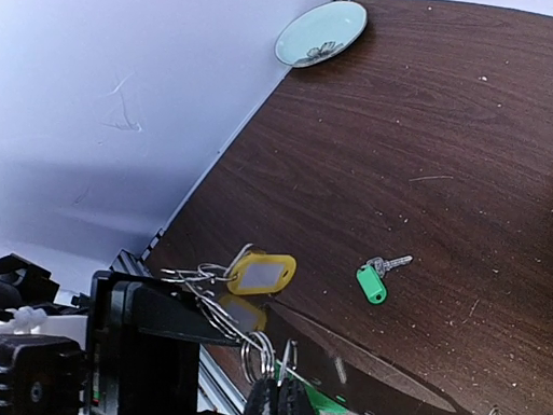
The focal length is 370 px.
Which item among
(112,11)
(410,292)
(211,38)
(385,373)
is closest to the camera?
(385,373)

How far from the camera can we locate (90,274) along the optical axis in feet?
2.186

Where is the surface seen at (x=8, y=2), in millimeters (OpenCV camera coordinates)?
(-401, -303, 383)

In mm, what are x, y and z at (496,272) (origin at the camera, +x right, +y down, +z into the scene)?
(224, 67, 324)

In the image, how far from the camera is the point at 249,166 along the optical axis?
0.601 meters

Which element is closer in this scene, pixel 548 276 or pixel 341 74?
pixel 548 276

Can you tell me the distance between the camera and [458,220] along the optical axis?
372 millimetres

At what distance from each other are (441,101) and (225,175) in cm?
36.7

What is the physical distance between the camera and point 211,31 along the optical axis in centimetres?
62.0

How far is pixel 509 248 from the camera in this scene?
12.84 inches

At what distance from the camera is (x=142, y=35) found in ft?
1.793

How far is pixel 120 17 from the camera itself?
0.509m

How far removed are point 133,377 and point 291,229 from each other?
14.11 inches

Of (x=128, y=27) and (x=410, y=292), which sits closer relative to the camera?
(x=410, y=292)

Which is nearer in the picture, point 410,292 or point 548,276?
point 548,276

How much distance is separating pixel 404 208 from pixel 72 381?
385 millimetres

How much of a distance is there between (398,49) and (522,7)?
9.10 inches

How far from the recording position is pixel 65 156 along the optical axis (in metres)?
0.551

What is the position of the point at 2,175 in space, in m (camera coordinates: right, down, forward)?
(-0.455, -0.051, 0.490)

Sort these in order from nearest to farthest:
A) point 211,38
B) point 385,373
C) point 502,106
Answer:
point 385,373 → point 502,106 → point 211,38

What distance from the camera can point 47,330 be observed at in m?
0.127

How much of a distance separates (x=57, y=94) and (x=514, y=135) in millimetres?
662

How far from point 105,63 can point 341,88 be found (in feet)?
1.294
